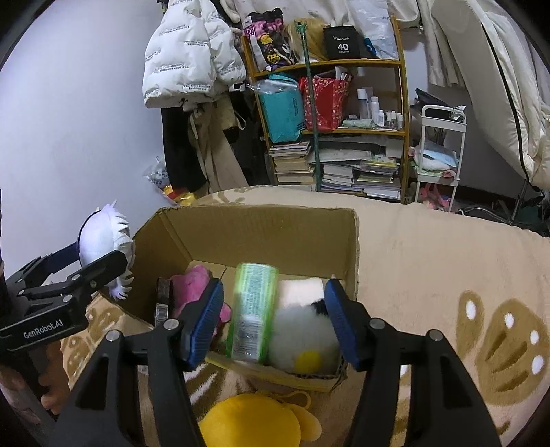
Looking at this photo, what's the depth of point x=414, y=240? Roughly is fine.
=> about 28 cm
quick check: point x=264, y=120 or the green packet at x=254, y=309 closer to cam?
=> the green packet at x=254, y=309
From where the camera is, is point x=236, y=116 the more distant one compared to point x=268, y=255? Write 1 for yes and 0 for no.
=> 1
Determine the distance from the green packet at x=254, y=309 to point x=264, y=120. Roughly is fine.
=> about 98 cm
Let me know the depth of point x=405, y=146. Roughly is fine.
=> about 76 cm
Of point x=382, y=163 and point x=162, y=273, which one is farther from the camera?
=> point x=382, y=163
